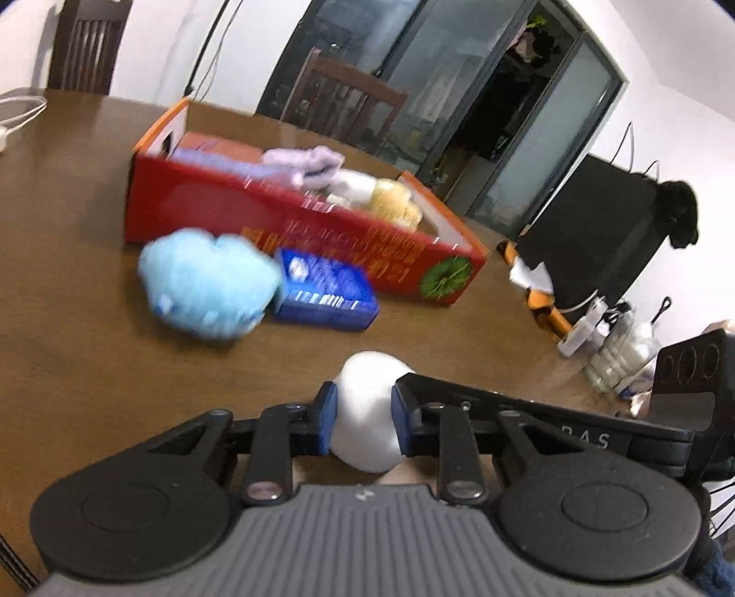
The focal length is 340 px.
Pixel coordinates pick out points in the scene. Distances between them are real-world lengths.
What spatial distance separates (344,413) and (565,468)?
0.099m

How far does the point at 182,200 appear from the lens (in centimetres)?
19.4

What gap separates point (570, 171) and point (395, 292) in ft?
9.136

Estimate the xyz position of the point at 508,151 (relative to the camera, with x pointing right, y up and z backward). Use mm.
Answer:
(1043, 1136, -2175)

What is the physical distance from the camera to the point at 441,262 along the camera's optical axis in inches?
12.23

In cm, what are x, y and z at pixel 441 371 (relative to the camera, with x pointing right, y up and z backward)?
(6.2, -5.3, -27.3)

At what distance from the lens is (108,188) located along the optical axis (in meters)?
0.231

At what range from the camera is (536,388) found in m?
0.331

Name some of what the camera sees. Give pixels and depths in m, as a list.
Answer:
- red box (294, 225): 0.237 m
- blue plush (207, 287): 0.167 m

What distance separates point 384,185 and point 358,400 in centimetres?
33.4

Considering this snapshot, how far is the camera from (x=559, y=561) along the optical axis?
37 mm

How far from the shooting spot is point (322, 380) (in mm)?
206

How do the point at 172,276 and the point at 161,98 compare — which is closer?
the point at 172,276

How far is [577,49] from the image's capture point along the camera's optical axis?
64.41 inches

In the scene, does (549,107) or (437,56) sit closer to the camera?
(437,56)

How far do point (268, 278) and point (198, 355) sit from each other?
0.209 ft

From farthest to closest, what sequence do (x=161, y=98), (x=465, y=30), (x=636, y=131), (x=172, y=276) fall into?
(x=636, y=131), (x=465, y=30), (x=161, y=98), (x=172, y=276)

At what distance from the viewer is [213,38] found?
1.189 meters
